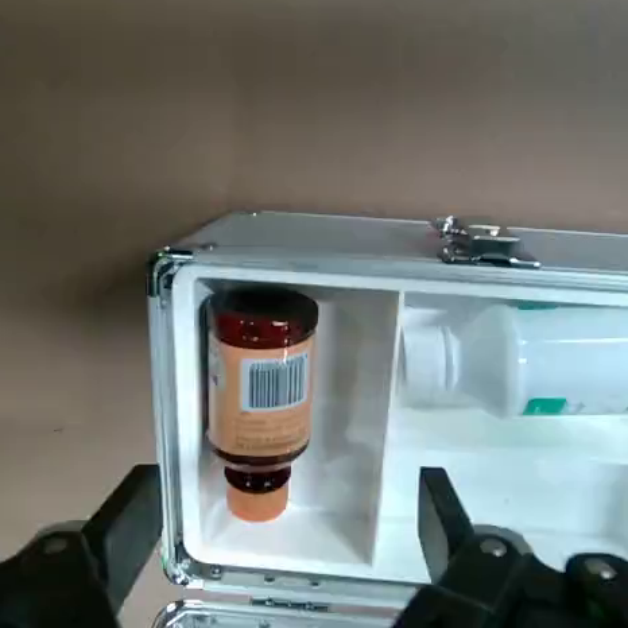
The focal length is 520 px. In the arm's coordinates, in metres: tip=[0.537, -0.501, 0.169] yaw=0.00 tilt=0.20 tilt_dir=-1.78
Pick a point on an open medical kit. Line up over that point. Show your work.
Open medical kit: pixel (330, 237)
Going straight down, the gripper lands at: (307, 396)
Offset right in the image ~ 0.008 m
Offset up in the image ~ 0.056 m
Image right, in the arm's axes = (cos(yaw), sin(yaw)) = (cos(0.00), sin(0.00)) = (1.000, 0.000)
Image up, in the arm's axes = (-sin(yaw), cos(yaw)) = (0.000, 1.000)
Move = offset right * image right + offset up * image up = 0.008 * (1.000, 0.000) + 0.056 * (0.000, 1.000) = (0.008, 0.056) m
Target = tip + move = (0.537, -0.501) + (0.008, 0.056) = (0.545, -0.445) m
Distance to move = sqrt(0.008**2 + 0.056**2) = 0.057 m
Lined up before the move (within 0.02 m)? 0.057 >= 0.02, so no
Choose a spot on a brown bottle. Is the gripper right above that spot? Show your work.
Brown bottle: pixel (268, 386)
Going straight down, the gripper lands at: (307, 396)
Offset right in the image ~ -0.014 m
Offset up in the image ~ 0.008 m
Image right, in the arm's axes = (cos(yaw), sin(yaw)) = (cos(0.00), sin(0.00)) = (1.000, 0.000)
Image up, in the arm's axes = (-sin(yaw), cos(yaw)) = (0.000, 1.000)
Move = offset right * image right + offset up * image up = -0.014 * (1.000, 0.000) + 0.008 * (0.000, 1.000) = (-0.014, 0.008) m
Target = tip + move = (0.537, -0.501) + (-0.014, 0.008) = (0.523, -0.493) m
Distance to move = sqrt((-0.014)**2 + 0.008**2) = 0.016 m
Lined up (within 0.02 m)? 0.016 < 0.02, so yes
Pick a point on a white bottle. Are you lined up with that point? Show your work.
White bottle: pixel (589, 365)
Going straight down, the gripper lands at: (307, 396)
Offset right in the image ~ 0.105 m
Offset up in the image ~ 0.018 m
Image right, in the arm's axes = (cos(yaw), sin(yaw)) = (cos(0.00), sin(0.00)) = (1.000, 0.000)
Image up, in the arm's axes = (-sin(yaw), cos(yaw)) = (0.000, 1.000)
Move = offset right * image right + offset up * image up = 0.105 * (1.000, 0.000) + 0.018 * (0.000, 1.000) = (0.105, 0.018) m
Target = tip + move = (0.537, -0.501) + (0.105, 0.018) = (0.642, -0.483) m
Distance to move = sqrt(0.105**2 + 0.018**2) = 0.107 m
Lined up (within 0.02 m)? 0.107 >= 0.02, so no
